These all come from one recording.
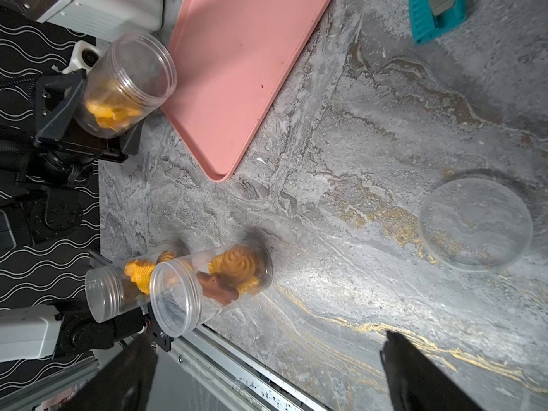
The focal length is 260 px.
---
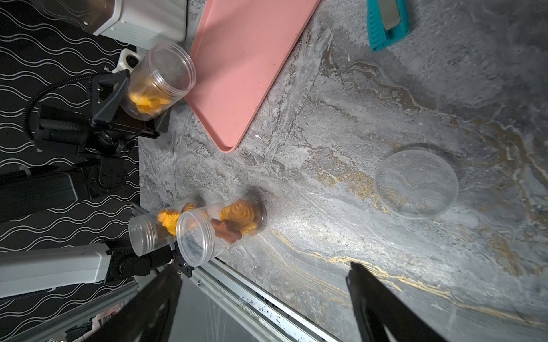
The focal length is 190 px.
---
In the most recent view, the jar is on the left.
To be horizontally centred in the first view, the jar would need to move right.
